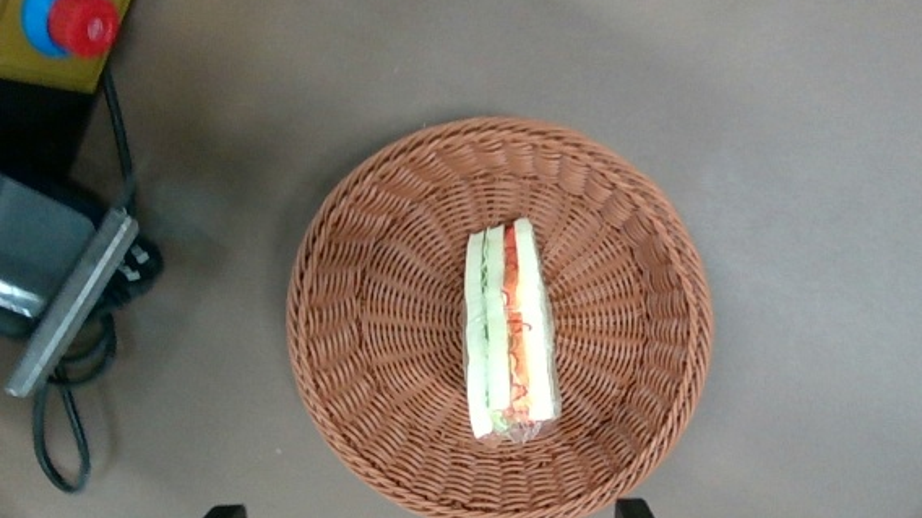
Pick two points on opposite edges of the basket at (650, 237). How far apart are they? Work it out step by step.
Real size ≈ 29.2 cm
Opposite edges: (286, 323), (711, 323)
Size in the image = 711 − 286 = 425 px
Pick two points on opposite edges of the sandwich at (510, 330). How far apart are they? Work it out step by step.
Real size ≈ 5.5 cm
Opposite edges: (464, 334), (552, 327)
Size in the image = √((552 − 464)² + (334 − 327)²) = 88 px
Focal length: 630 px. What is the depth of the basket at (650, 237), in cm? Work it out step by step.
Distance = focal length × real size / size in the image = 630 × 29.2 / 425 = 43.3 cm
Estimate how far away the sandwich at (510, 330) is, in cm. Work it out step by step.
Distance = focal length × real size / size in the image = 630 × 5.5 / 88 = 39.4 cm
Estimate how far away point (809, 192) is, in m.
0.460
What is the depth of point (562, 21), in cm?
44.5
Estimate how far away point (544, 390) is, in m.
0.372
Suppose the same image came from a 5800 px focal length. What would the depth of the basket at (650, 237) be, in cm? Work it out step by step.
Distance = focal length × real size / size in the image = 5800 × 29.2 / 425 = 398.5 cm
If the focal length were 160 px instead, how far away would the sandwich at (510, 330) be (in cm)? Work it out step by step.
Distance = focal length × real size / size in the image = 160 × 5.5 / 88 = 10.0 cm
